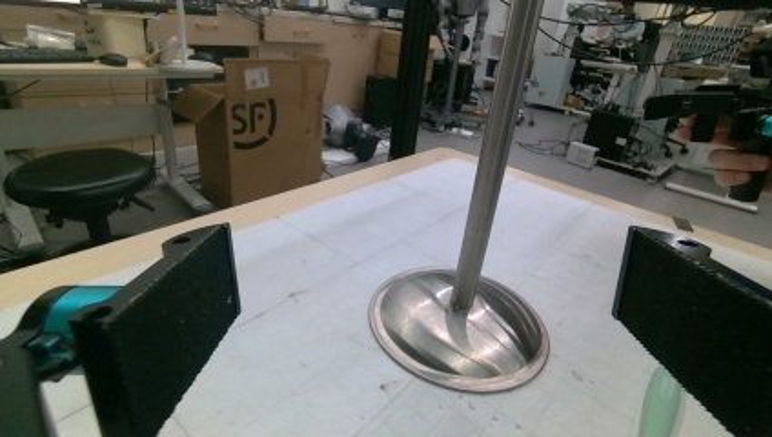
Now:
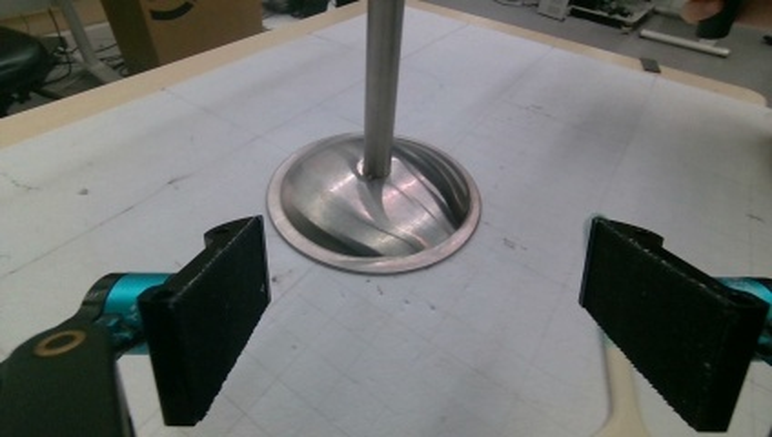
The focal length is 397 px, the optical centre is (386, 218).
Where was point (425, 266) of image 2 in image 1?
[507, 389]
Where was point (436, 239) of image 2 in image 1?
[509, 366]
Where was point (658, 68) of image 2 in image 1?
[690, 227]
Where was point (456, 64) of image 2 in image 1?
[511, 213]
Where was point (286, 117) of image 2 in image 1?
[377, 249]
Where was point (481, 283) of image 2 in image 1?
[557, 409]
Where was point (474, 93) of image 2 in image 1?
[530, 240]
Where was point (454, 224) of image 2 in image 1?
[524, 355]
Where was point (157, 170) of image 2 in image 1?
[280, 284]
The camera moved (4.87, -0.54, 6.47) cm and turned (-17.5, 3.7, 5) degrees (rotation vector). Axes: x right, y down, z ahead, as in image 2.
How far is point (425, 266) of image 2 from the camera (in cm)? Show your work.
In image 1: (507, 389)
Lens distortion: small
Corrected for the turn = (507, 389) rotated by (17.5, -3.7, -5) degrees = (480, 248)
Shift in x = 480 - 425 = 55 px
Pixels from centre = 480 - 386 = 94 px
Depth = (focal length × move right - pixels from centre × move ahead) / shift = (397 × 4.87 - 94 × 6.47) / 55 = (1933.39 - 608.18) / 55 = 1325.21 / 55 = 24.1 cm
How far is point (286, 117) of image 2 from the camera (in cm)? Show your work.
In image 1: (377, 249)
Lens distortion: small
Corrected for the turn = (377, 249) rotated by (17.5, -3.7, -5) degrees = (348, 128)
Shift in x = 348 - 286 = 62 px
Pixels from centre = 348 - 386 = -38 px
Depth = (focal length × move right - pixels from centre × move ahead) / shift = (397 × 4.87 - (-38) × 6.47) / 62 = (1933.39 - (-245.86)) / 62 = 2179.25 / 62 = 35.1 cm
